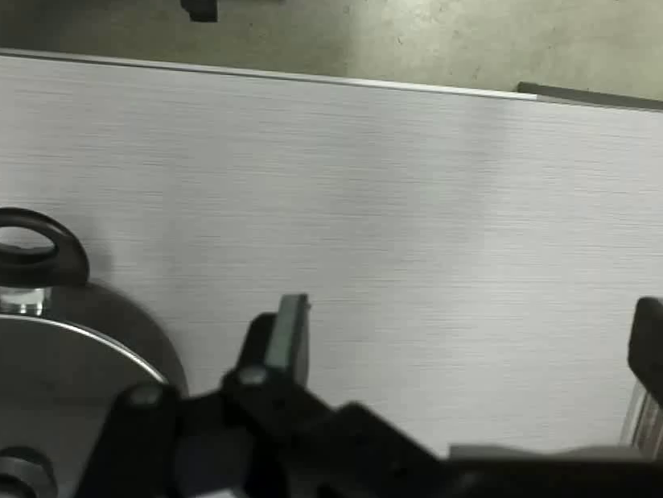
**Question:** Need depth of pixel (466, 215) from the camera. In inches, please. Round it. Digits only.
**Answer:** 22

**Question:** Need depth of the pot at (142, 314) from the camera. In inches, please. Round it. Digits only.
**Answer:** 19

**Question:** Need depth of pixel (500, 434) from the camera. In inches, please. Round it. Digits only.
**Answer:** 25

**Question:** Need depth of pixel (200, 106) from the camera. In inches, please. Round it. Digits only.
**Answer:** 19

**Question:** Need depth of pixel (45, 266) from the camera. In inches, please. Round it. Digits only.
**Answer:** 17

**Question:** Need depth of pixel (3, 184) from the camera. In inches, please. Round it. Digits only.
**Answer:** 19

